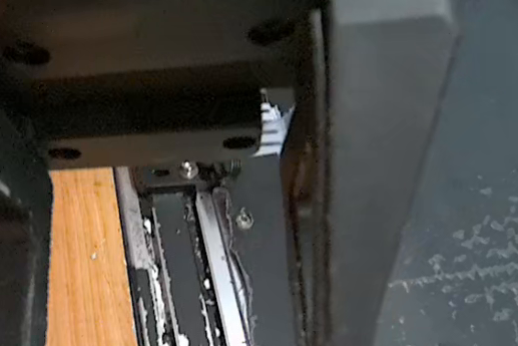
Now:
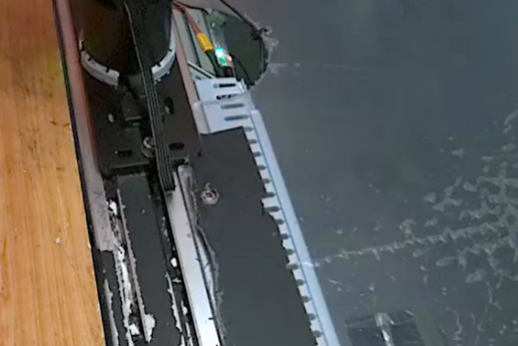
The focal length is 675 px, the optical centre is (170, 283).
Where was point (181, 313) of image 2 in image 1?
[214, 335]
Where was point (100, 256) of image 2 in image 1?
[135, 273]
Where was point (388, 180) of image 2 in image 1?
[418, 214]
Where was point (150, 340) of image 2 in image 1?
out of view
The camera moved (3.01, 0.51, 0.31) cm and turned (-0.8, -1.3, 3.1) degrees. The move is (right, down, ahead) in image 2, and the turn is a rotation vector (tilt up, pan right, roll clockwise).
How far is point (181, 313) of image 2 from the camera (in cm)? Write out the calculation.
Same point in image 1: (214, 335)
Lens distortion: small
With the camera's turn undone = (214, 335) rotated by (0.8, 1.3, -3.1) degrees = (232, 323)
Parallax in x = 232 − 181 = 51 px
Pixels from centre = 232 − 170 = 62 px
Depth = (focal length × move right − pixels from centre × move ahead) ÷ parallax = (675 × 3.01 − 62 × 0.31) ÷ 51 = (2031.75 − 19.22) ÷ 51 = 2012.53 ÷ 51 = 39.5 cm
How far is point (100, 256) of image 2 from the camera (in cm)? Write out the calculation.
Same point in image 1: (135, 273)
Lens distortion: small
With the camera's turn undone = (135, 273) rotated by (0.8, 1.3, -3.1) degrees = (150, 265)
Parallax in x = 150 − 100 = 50 px
Pixels from centre = 150 − 170 = -20 px
Depth = (focal length × move right − pixels from centre × move ahead) ÷ parallax = (675 × 3.01 − (-20) × 0.31) ÷ 50 = (2031.75 − (-6.2)) ÷ 50 = 2037.95 ÷ 50 = 40.8 cm
